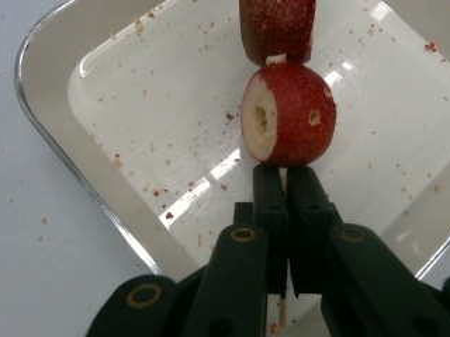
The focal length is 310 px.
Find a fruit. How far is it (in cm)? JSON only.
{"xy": [276, 20], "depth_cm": 8.2}
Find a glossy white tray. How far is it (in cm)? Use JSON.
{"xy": [135, 69], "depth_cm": 12.2}
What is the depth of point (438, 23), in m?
0.13
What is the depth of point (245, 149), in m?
0.12
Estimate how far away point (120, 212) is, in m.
0.10
